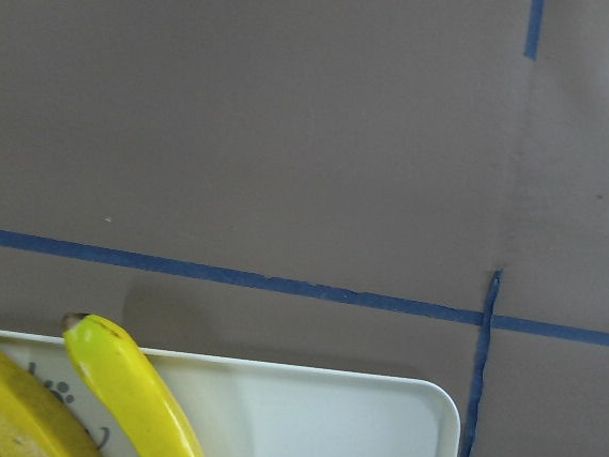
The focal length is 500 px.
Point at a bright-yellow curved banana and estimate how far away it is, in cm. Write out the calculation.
Location: (108, 359)
Edges: (120, 425), (171, 396)
Size in the image = sqrt((171 - 120)^2 + (425 - 396)^2) = 59 px
True size: about 3.2 cm
Distance = focal length * true size / size in the image = 500 * 3.2 / 59 = 27.1 cm
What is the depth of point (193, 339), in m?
0.334
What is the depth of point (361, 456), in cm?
34.8
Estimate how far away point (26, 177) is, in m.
0.320
